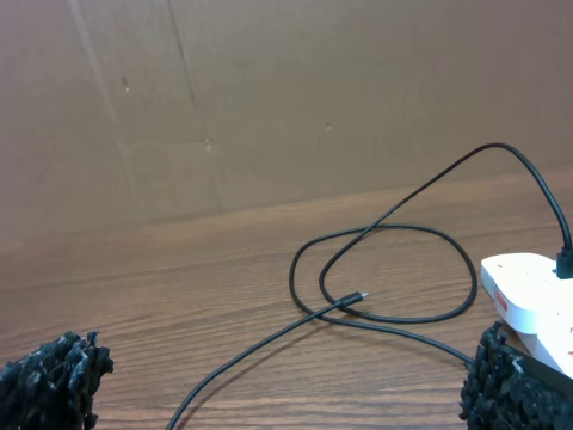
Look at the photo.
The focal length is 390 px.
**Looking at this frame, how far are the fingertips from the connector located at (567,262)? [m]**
Approximately 0.266 m.

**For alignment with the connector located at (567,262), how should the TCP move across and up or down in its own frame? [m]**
You'd move 0.197 m right and 0.073 m down.

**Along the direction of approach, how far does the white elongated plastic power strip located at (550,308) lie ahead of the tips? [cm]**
14.3 cm more.

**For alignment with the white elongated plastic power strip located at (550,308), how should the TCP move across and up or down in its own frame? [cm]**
You'd move 18.1 cm right and 9.8 cm down.

